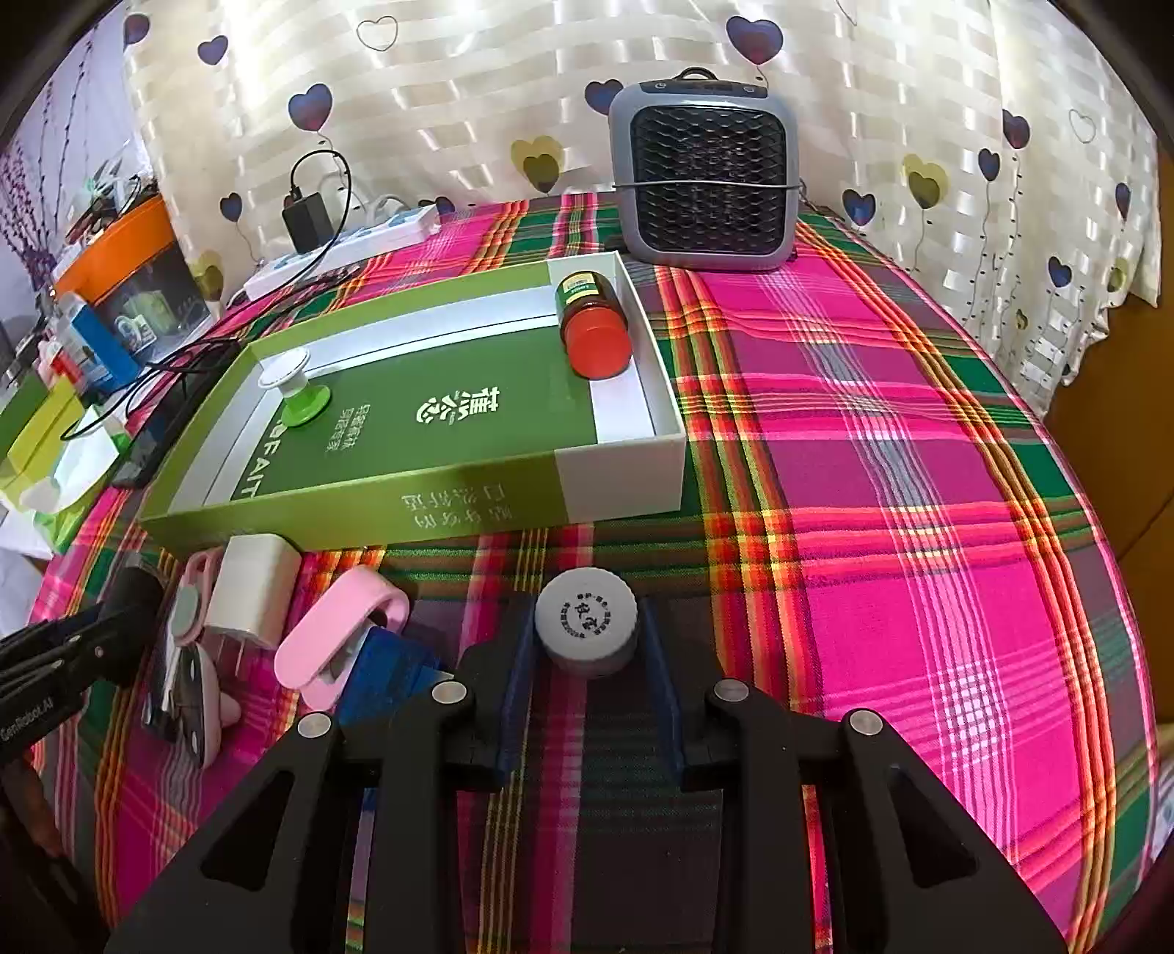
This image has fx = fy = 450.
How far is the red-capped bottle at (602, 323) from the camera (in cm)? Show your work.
True size ≈ 3.0 cm
Edges: (559, 331), (627, 319)
Size in pixels = √((627 − 559)² + (331 − 319)²) = 69 px
Depth = focal length × true size / size in pixels = 450 × 3.0 / 69 = 19.6 cm
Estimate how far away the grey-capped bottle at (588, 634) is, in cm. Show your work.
True size ≈ 2.9 cm
Edges: (580, 568), (594, 676)
Size in pixels = √((594 − 580)² + (676 − 568)²) = 109 px
Depth = focal length × true size / size in pixels = 450 × 2.9 / 109 = 12.0 cm
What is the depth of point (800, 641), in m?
0.12
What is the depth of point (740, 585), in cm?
13.0
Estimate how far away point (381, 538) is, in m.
0.15
